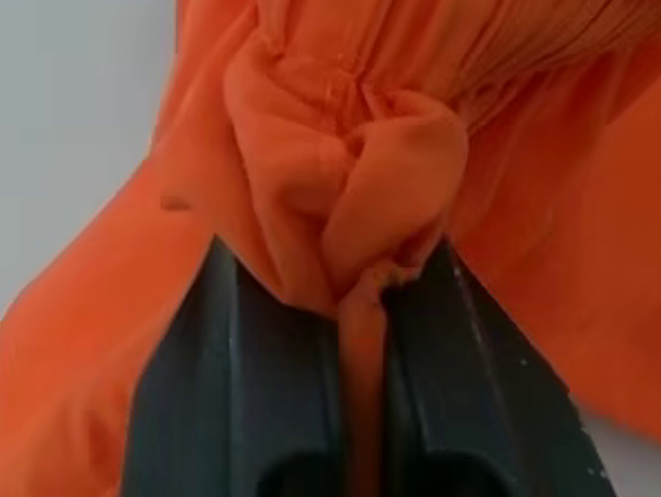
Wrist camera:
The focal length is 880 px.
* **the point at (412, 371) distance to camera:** 6.7 cm
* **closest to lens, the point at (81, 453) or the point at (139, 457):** the point at (139, 457)
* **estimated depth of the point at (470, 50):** 7.1 cm
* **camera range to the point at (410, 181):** 6.7 cm
